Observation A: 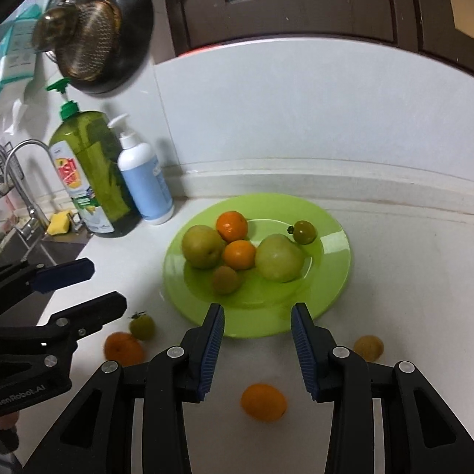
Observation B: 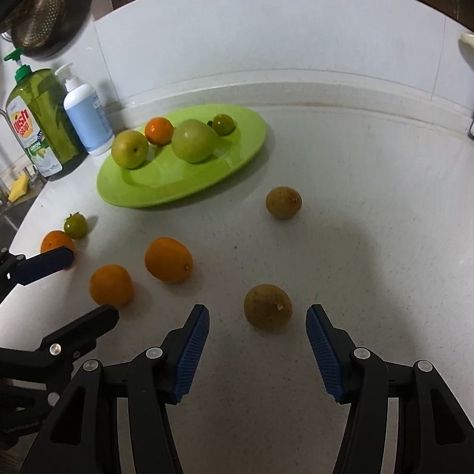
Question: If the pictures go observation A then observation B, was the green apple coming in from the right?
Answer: yes

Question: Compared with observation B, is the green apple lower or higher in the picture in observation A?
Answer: lower

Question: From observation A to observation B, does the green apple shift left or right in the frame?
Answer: left

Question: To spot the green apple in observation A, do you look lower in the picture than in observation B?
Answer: yes

